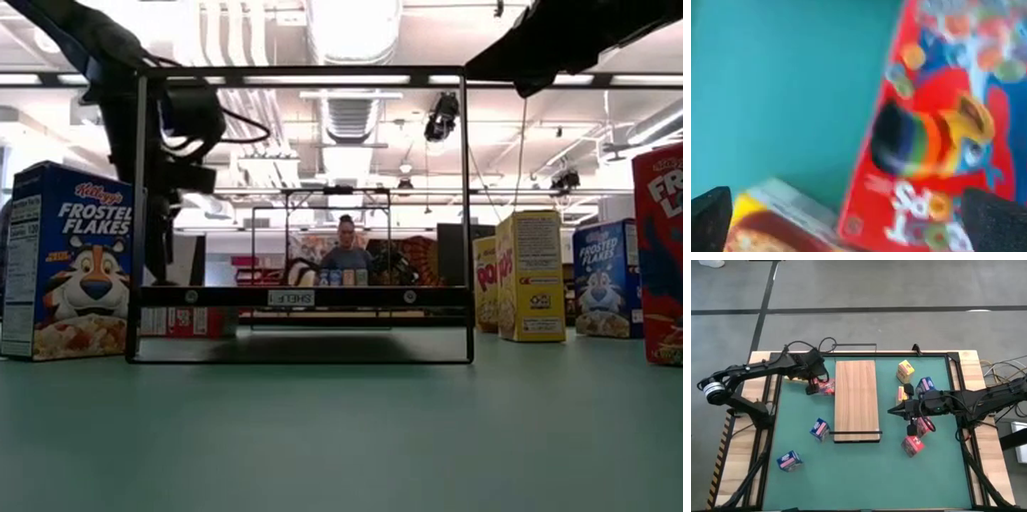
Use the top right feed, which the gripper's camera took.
<question>At what distance from the camera does the red box at column 967, row 151 appear? Round it.</question>
<answer>12 centimeters</answer>
<question>Is the target, the red box at column 967, row 151, left or right of where the fingers are?</question>
<answer>Right</answer>
<question>How much do I need to move up or down, in my own frame, to center the gripper on the red box at column 967, row 151? Round it.</question>
<answer>Up by 1 centimeter</answer>
